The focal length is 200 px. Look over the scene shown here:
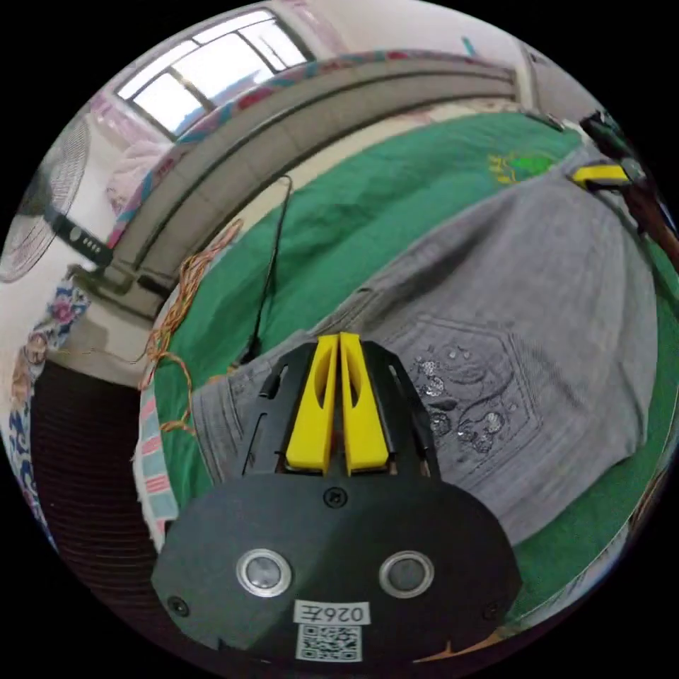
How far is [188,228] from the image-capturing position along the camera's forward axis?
0.766 meters

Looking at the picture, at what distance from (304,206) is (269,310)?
22.1 centimetres

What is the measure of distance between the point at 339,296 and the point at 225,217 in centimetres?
108.2

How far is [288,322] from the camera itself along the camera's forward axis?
0.279 meters

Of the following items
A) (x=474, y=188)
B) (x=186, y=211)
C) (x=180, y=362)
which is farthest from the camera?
(x=186, y=211)

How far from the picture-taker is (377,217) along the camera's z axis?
28.2 cm

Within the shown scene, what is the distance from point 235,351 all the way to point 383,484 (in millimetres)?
330

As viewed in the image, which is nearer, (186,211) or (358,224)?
(358,224)

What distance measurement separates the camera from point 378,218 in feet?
0.919

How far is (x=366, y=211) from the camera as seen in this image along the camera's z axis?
0.289m

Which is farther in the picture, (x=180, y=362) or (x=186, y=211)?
(x=186, y=211)

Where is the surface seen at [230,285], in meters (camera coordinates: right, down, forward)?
(-0.220, -0.120, 0.350)

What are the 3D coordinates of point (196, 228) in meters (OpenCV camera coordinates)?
(-0.789, -0.636, 0.802)

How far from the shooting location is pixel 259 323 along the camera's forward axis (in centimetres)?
29.0

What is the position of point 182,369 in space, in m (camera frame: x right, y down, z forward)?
(-0.361, 0.054, 0.364)

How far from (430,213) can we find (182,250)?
48.76 inches

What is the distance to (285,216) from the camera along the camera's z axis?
34.3 cm

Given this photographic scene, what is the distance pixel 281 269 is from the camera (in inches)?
12.33

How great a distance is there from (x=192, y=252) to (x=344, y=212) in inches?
42.95

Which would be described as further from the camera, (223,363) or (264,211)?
(264,211)

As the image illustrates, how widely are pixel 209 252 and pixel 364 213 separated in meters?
0.503

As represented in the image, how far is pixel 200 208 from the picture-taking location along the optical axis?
0.730 meters

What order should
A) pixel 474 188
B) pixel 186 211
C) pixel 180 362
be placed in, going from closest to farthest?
1. pixel 474 188
2. pixel 180 362
3. pixel 186 211
